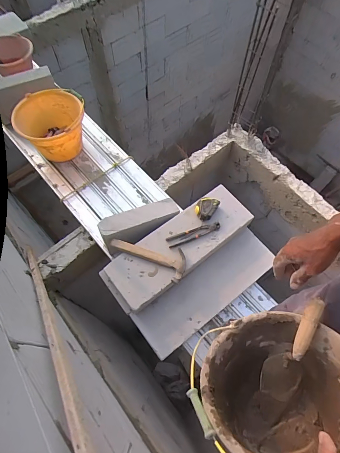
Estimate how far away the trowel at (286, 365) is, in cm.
59.3
